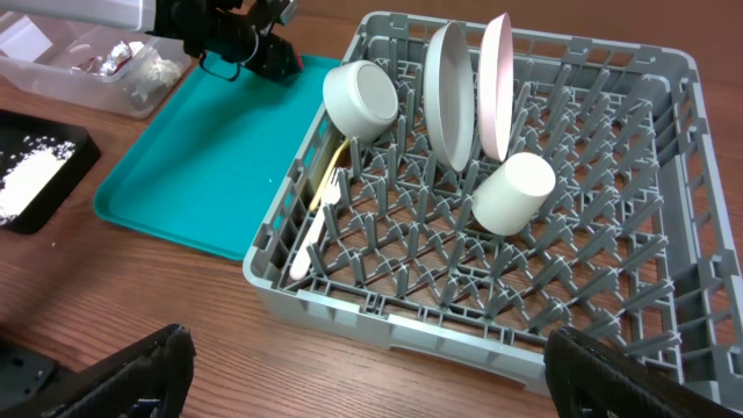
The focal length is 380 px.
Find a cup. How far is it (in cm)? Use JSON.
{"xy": [509, 196], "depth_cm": 41.2}
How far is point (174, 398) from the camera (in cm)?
8.8
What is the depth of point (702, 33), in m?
0.689
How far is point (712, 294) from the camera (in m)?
0.380
